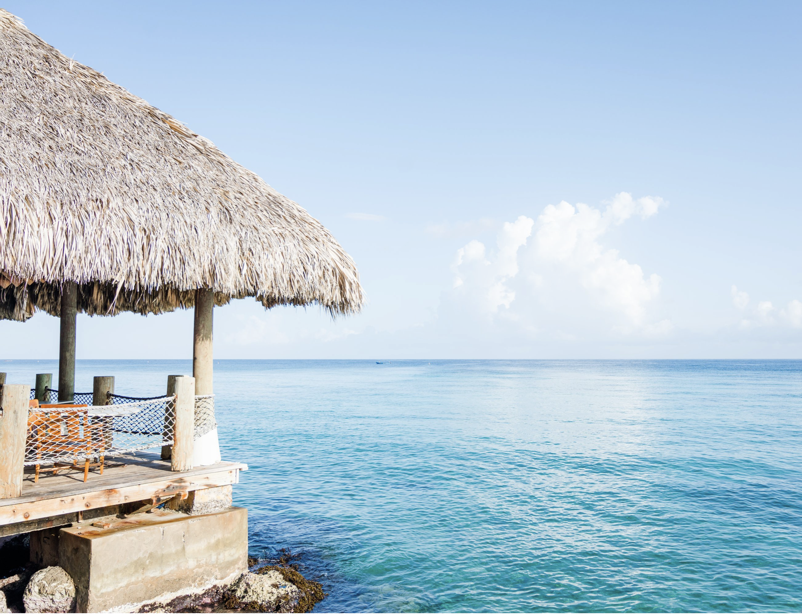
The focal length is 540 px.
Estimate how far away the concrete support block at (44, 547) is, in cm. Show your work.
Opposite edges: (44, 529), (44, 567)
Physical span ≈ 33.4 cm
Apparent span = 567 − 529 = 38 px
Distance from the camera = focal length × physical span / apparent span = 540 × 33.4 / 38 = 474.6 cm
